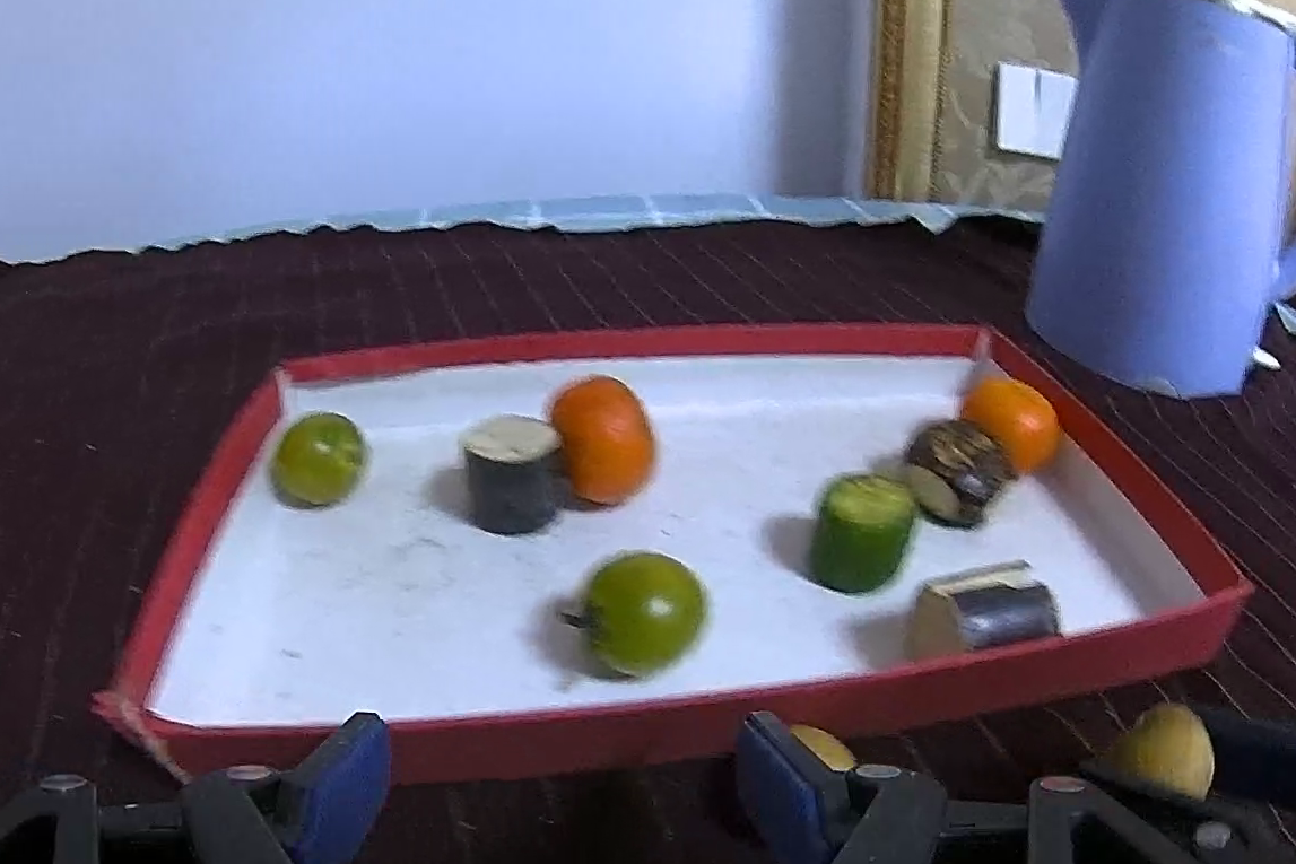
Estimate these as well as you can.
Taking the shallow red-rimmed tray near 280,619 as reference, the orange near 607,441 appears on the right side in the photo.
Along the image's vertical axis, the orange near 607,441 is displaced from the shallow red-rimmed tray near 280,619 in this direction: up.
